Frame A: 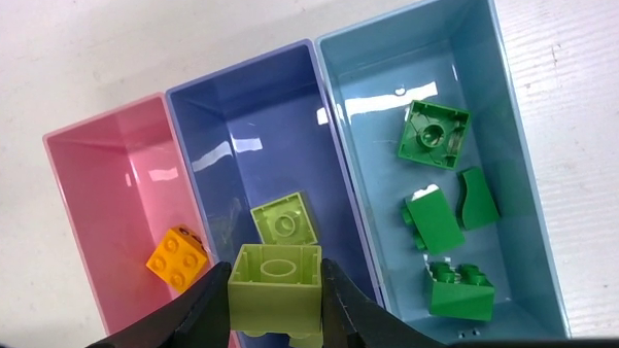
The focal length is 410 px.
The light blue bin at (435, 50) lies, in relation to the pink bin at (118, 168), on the right side of it in the image.
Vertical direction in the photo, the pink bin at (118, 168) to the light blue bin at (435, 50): up.
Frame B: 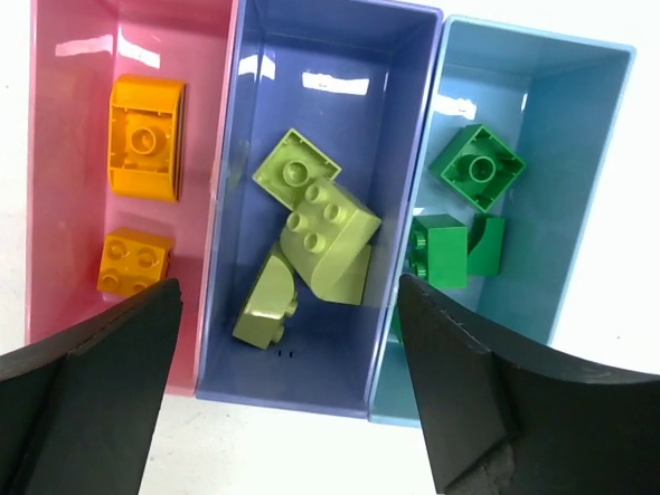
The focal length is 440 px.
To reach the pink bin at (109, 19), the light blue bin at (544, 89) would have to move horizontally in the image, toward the left.
